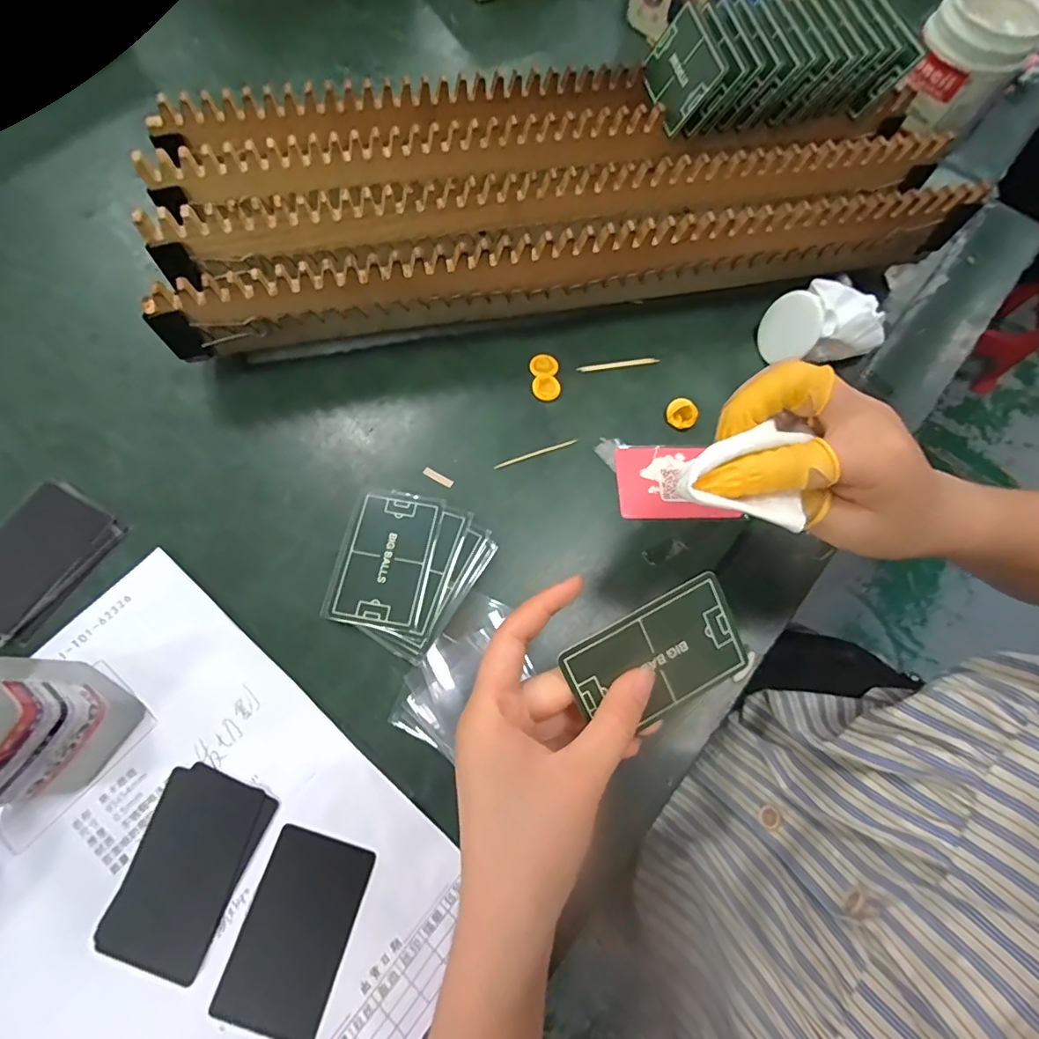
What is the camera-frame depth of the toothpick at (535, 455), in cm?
35.5
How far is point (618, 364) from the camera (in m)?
0.386
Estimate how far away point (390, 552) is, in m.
0.315
